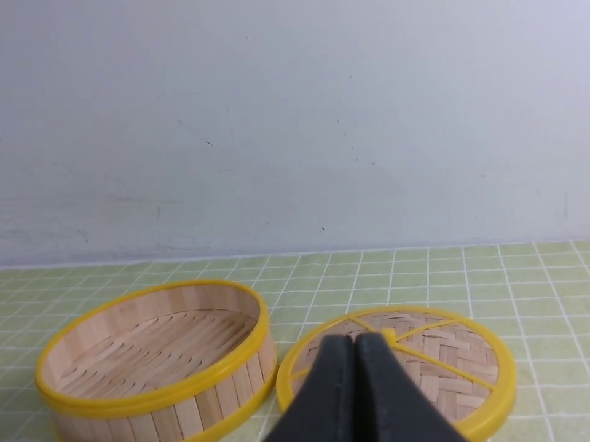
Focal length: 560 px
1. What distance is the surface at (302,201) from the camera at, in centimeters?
79.6 cm
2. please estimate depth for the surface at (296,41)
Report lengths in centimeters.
71.2 cm
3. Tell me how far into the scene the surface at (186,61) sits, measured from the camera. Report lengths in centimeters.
75.1 cm
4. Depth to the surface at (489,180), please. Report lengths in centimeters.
72.8 cm
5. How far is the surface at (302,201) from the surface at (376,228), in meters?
0.113 m
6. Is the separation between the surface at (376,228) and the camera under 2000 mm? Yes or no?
Yes
